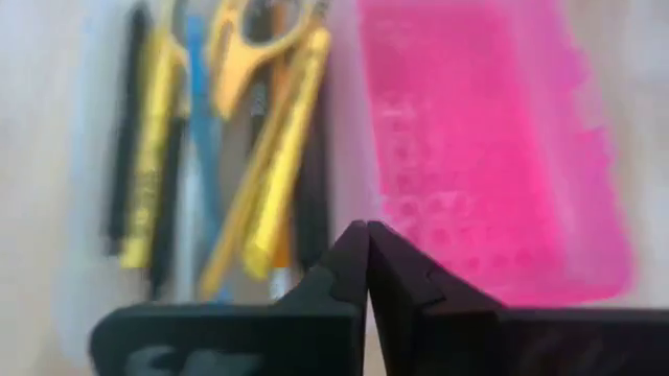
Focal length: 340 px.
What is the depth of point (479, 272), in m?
0.19
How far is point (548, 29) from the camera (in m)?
0.22
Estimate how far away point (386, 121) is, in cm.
20.8
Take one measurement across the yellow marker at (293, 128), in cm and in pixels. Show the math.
Actual size ≈ 14.0 cm
Edge pixels: (253, 276), (320, 29)
Size in the image = sqrt((320 - 253)^2 + (276 - 29)^2) = 256 px
